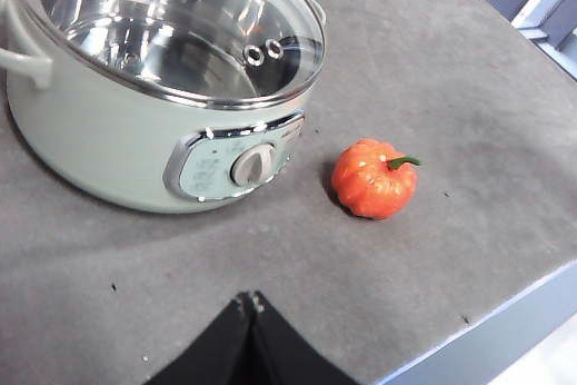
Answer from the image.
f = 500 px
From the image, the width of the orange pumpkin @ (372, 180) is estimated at 7.8 cm.
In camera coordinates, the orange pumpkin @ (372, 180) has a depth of 47.5 cm.
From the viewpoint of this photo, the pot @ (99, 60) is 31.2 cm away.
